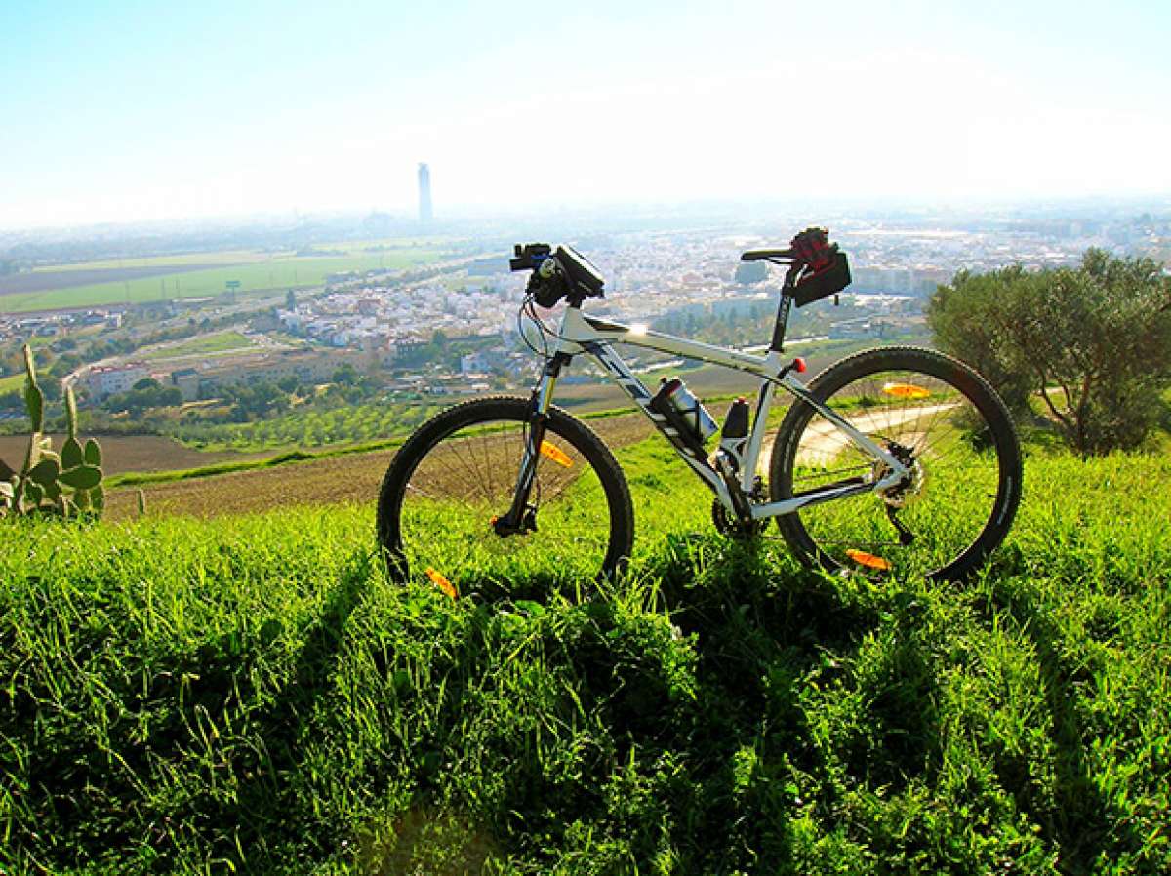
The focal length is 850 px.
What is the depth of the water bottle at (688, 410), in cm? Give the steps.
Opposite edges: (665, 379), (713, 435)
True size: about 36.1 cm
Size in the image = sqrt((713 - 665)^2 + (435 - 379)^2) = 74 px
Distance from the camera = focal length * true size / size in the image = 850 * 36.1 / 74 = 414.7 cm
